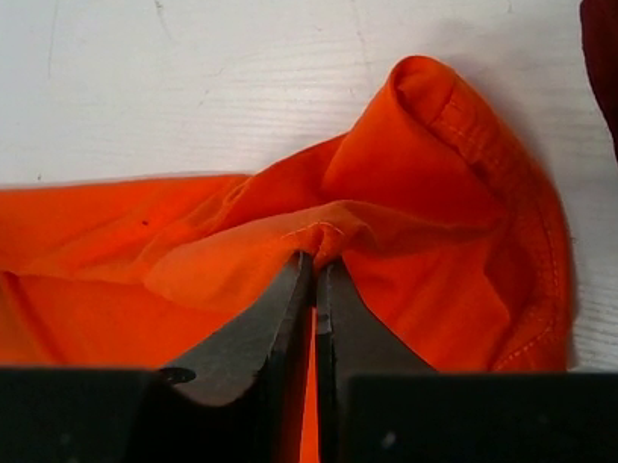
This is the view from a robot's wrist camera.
Of point x=356, y=52 and point x=141, y=294, the one in front from the camera's view is point x=356, y=52.
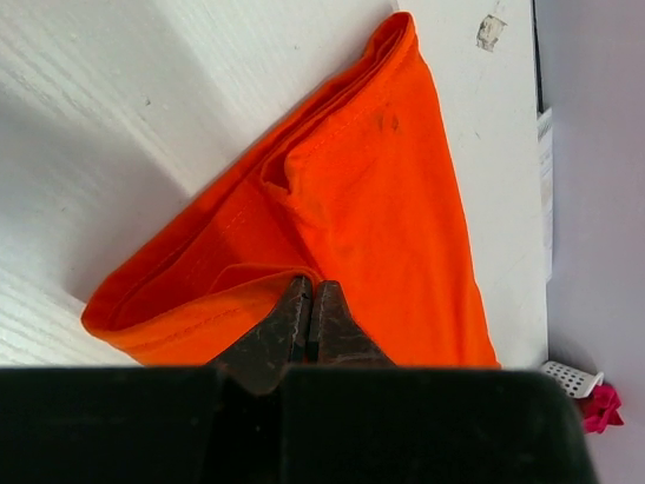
Of point x=406, y=386 and point x=388, y=5, the one in front from the camera's view is point x=406, y=386.
